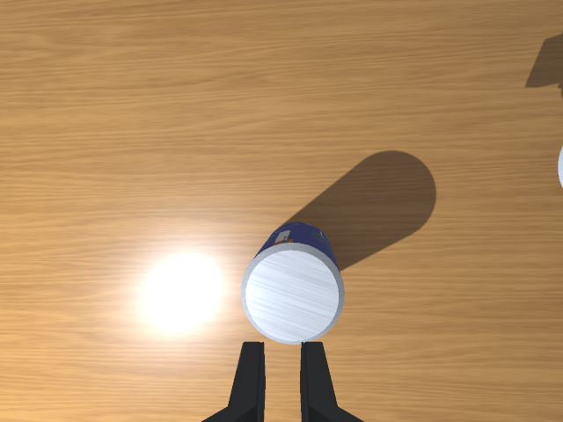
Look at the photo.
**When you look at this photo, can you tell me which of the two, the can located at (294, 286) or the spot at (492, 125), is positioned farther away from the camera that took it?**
The spot at (492, 125)

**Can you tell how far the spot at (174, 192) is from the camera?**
343 millimeters

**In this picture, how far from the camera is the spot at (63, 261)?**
359 millimeters

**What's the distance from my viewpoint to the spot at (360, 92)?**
321 millimeters

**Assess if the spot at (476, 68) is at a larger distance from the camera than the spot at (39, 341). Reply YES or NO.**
NO

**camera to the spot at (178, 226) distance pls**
346 millimeters

